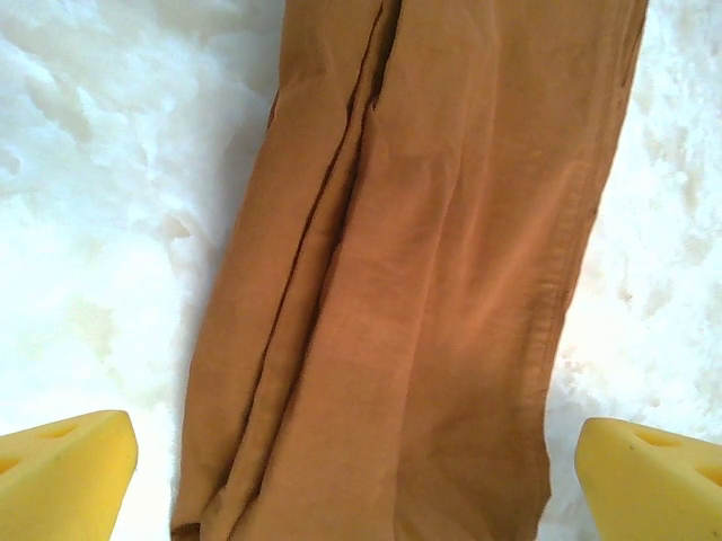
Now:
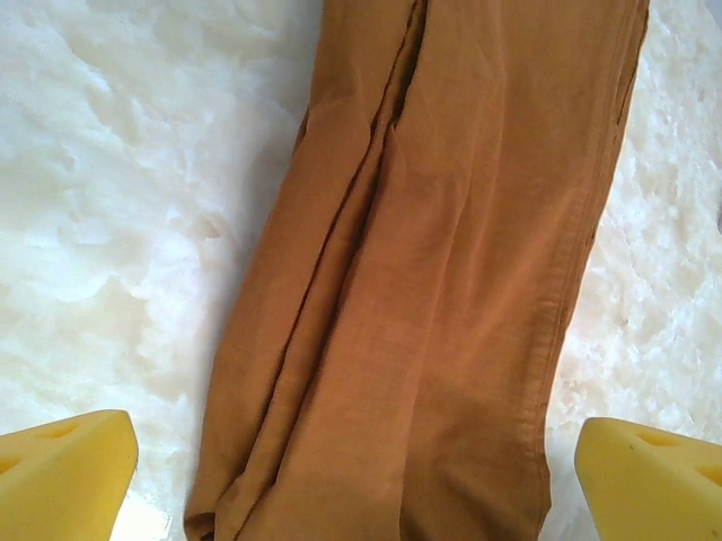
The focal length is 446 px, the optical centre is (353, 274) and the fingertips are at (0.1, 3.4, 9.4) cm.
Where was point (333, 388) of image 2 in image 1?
[316, 394]
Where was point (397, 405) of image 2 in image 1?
[386, 407]
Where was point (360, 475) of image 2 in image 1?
[349, 481]
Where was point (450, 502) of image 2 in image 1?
[447, 495]
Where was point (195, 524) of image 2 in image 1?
[182, 534]
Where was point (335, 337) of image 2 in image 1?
[316, 341]
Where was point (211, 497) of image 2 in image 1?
[195, 508]
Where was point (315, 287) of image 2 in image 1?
[293, 288]
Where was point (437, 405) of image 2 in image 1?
[431, 397]
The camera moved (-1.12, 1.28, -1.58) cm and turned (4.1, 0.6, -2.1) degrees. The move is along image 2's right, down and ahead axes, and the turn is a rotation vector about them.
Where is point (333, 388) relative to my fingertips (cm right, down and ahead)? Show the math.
Match in image 1: (316, 394)
Lens distortion: small
Without the rotation = (316, 394) rotated by (-4.1, -0.6, 2.1) degrees = (305, 428)
Shift in y = 428 - 388 = 40 px
Pixels from centre = 428 - 274 = 154 px
Depth = (focal length · move down - pixels from centre · move ahead) / shift = (446 · 1.28 - 154 · (-1.58)) / 40 = (570.88 - (-243.32)) / 40 = 814.2 / 40 = 20.4 cm
Right of the camera = (x - centre x) · depth / focal length = (333 - 353) · 20.4 / 446 = -0.9 cm
Down from the camera = (y - centre y) · depth / focal length = (388 - 274) · 20.4 / 446 = 5.2 cm
From the fingertips = (right, down, depth) - fingertips = (-0.9, 5.2, 20.4) - (0.1, 3.4, 9.4) = (-1.0, 1.8, 11.0) cm
Is that point where the fingertips would close? no
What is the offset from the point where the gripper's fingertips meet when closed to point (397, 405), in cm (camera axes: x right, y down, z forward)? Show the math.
Match in image 1: (386, 407)
Lens distortion: small
Without the rotation = (386, 407) rotated by (-4.1, -0.6, 2.1) degrees = (376, 444)
Shift in y = 444 - 405 = 39 px
Pixels from centre = 444 - 274 = 170 px
Depth = (focal length · move down - pixels from centre · move ahead) / shift = (446 · 1.28 - 170 · (-1.58)) / 39 = (570.88 - (-268.6)) / 39 = 839.48 / 39 = 21.5 cm
Right of the camera = (x - centre x) · depth / focal length = (397 - 353) · 21.5 / 446 = 2.1 cm
Down from the camera = (y - centre y) · depth / focal length = (405 - 274) · 21.5 / 446 = 6.3 cm
From the fingertips = (right, down, depth) - fingertips = (2.1, 6.3, 21.5) - (0.1, 3.4, 9.4) = (2.0, 2.9, 12.1) cm
Is that point where the fingertips would close? no
